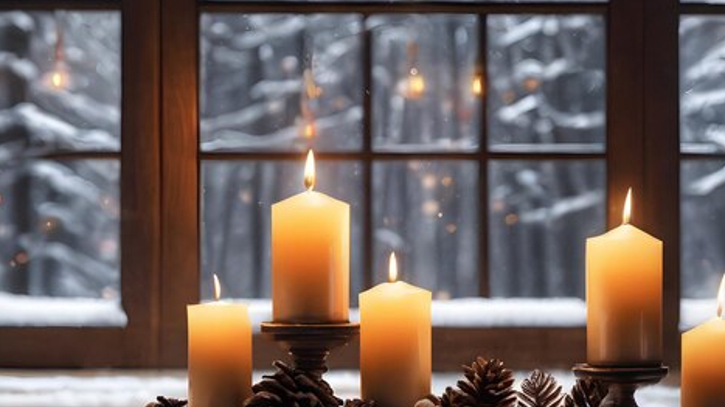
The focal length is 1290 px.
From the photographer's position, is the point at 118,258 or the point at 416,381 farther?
the point at 118,258

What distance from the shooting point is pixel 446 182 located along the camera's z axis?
8.48 ft

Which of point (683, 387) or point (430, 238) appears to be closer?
point (683, 387)

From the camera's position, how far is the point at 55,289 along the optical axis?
2.55 m

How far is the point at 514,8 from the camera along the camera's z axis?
2.58m

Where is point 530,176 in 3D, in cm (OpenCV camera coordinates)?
(33, -5, 259)

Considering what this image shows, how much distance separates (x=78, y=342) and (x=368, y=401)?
106cm

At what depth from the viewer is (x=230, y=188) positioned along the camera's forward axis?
257cm

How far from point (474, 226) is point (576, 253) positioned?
0.21 meters

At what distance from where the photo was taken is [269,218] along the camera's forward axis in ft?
8.43

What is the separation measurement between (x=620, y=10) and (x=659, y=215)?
0.41 metres

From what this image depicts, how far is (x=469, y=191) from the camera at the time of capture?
8.48 feet

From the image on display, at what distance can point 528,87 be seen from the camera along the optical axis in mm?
2603

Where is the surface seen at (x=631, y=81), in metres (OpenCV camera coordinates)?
(0.53, -0.24, 2.57)

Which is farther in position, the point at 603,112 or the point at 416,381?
the point at 603,112

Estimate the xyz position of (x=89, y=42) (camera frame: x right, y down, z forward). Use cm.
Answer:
(-54, -32, 256)

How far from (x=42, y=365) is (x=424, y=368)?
1146mm

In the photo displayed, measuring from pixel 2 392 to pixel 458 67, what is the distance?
1084mm

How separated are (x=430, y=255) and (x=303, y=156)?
0.32m

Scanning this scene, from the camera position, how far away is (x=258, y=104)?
8.50 ft

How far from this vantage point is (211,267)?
2562 millimetres
